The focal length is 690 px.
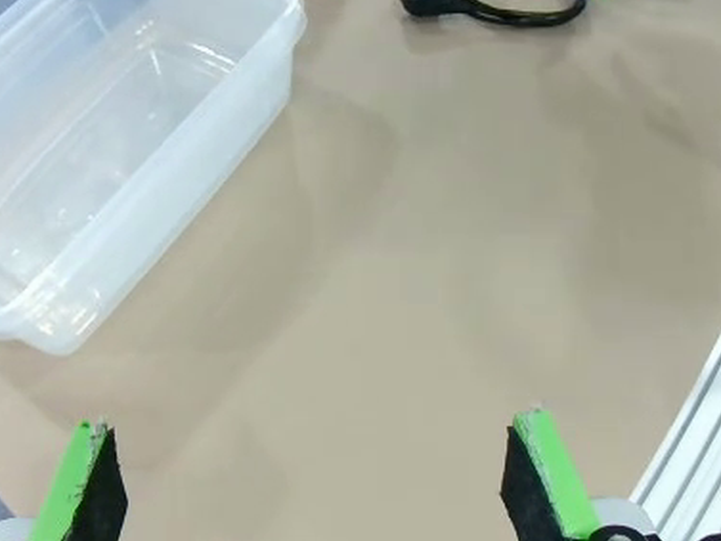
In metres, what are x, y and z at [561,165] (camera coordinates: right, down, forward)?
(0.163, -0.084, 0.541)

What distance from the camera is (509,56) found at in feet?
1.940

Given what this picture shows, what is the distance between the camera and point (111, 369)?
46.4 cm

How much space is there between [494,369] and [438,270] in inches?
3.28

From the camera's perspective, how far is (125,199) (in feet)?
1.292

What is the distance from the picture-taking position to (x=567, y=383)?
463mm

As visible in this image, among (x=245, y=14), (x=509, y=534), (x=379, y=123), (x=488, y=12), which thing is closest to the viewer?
(x=509, y=534)

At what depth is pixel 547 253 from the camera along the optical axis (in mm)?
507

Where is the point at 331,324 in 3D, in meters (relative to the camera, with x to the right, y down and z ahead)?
(-0.020, 0.037, 0.482)

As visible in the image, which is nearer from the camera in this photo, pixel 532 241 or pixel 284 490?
pixel 284 490

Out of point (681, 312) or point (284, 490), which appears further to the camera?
point (681, 312)

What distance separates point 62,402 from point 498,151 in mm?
383

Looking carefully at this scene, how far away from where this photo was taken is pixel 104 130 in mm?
543

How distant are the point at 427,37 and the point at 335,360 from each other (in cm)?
31.1

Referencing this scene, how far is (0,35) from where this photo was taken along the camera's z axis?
1.537ft

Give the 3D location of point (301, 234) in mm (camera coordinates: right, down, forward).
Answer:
(-44, -27, 512)

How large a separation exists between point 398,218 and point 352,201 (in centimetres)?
3.7

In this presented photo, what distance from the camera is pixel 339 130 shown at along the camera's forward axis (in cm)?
55.4

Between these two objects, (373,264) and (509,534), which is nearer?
(509,534)

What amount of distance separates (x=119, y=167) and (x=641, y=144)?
17.06 inches

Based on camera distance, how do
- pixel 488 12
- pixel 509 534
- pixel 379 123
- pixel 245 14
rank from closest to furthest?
pixel 509 534 < pixel 245 14 < pixel 379 123 < pixel 488 12

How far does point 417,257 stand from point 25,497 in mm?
329

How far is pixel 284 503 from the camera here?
427mm
